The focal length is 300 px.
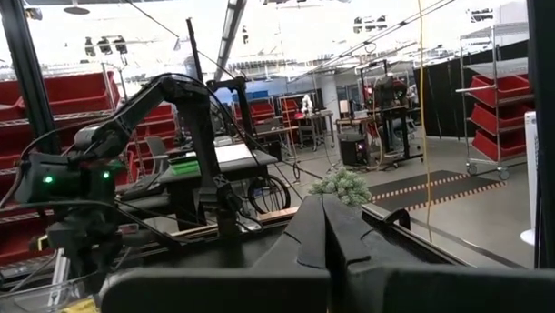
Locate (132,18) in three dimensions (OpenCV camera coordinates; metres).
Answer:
(-1.895, -1.797, 3.911)

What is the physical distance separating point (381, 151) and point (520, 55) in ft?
7.17

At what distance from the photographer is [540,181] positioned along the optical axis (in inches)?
42.20

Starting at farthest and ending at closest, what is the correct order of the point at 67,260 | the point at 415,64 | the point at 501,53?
the point at 415,64 → the point at 501,53 → the point at 67,260

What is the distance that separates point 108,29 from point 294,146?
3290mm

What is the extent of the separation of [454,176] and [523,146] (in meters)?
0.81

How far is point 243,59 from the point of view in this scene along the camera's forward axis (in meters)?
4.84

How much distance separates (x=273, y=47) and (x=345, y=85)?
145.3 centimetres

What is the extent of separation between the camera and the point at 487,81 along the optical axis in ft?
10.97

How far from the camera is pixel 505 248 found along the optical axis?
6.523ft

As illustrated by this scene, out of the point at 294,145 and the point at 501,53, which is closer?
the point at 501,53

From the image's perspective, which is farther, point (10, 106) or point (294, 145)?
point (294, 145)

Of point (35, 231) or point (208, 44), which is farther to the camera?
point (208, 44)

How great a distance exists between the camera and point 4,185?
2260mm

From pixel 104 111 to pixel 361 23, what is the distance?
14.241 feet

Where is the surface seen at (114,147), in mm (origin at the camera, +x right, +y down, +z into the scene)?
(-278, -15, 514)

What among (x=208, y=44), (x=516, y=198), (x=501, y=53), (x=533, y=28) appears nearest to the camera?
(x=533, y=28)

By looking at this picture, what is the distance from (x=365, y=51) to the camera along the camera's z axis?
5130 millimetres

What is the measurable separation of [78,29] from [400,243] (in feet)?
14.92

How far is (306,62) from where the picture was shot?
16.506ft

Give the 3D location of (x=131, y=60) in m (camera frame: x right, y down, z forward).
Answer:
(-1.958, -1.285, 4.019)

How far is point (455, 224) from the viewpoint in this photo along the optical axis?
248.7cm

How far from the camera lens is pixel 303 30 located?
193.22 inches
